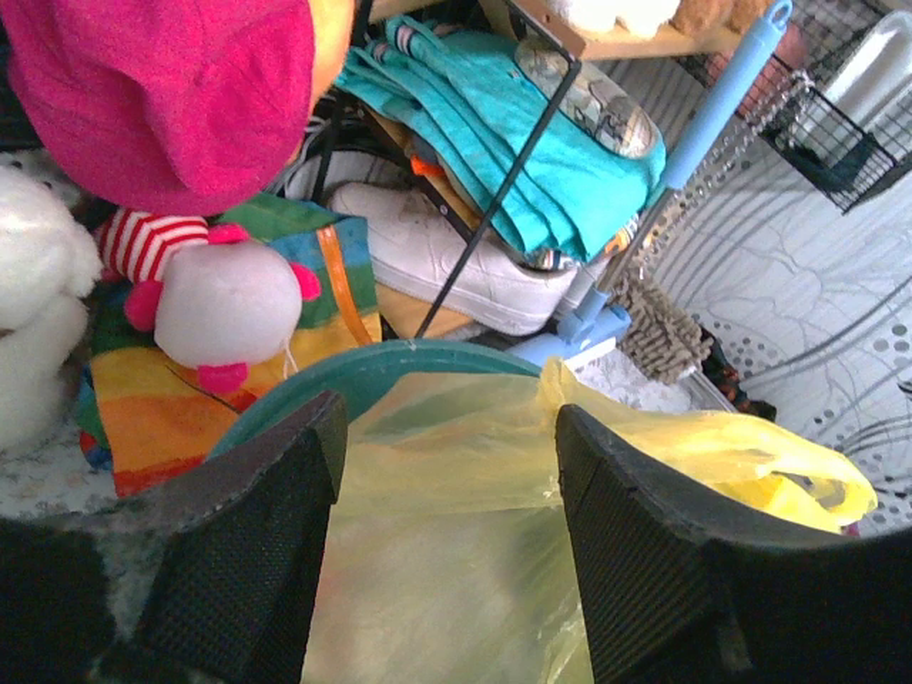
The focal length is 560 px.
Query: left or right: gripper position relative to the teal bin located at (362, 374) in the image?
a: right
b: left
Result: a: right
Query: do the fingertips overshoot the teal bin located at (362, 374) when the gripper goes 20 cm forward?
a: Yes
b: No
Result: a: Yes
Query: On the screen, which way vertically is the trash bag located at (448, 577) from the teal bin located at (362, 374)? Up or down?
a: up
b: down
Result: b: down
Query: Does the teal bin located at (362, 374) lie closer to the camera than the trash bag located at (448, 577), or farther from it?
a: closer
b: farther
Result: b: farther
